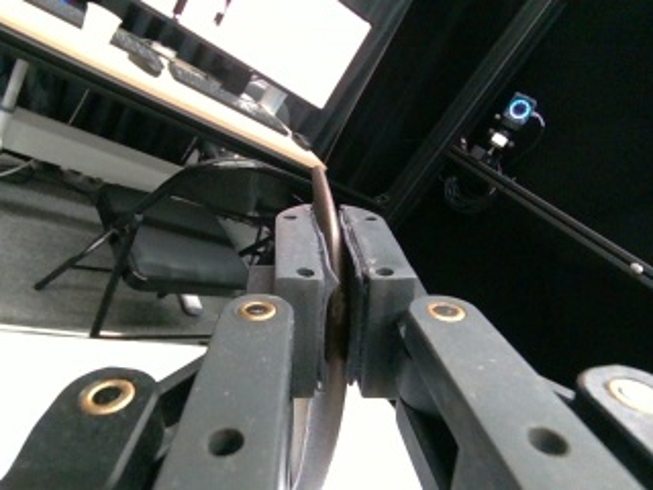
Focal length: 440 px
Operator: Is the spot at (256, 35) in excess of 3 meters from the lens? (Y/N)
Robot: N
Operator: Is the spot at (515, 235) in excess of 0.9 meters from the lens? (Y/N)
Robot: Y
Operator: Is the spot at (572, 350) in excess of 1.7 meters from the lens? (Y/N)
Robot: N
Operator: Is the spot at (168, 205) in excess of 2 meters from the lens? (Y/N)
Robot: N
Operator: Is the spot at (31, 219) in excess of 3 meters from the lens? (Y/N)
Robot: N
Operator: Is the spot at (488, 141) in excess of 2 meters from the lens? (Y/N)
Robot: N
Operator: Estimate how far from the lens the spot at (341, 194) is.
Robot: 1.33 meters
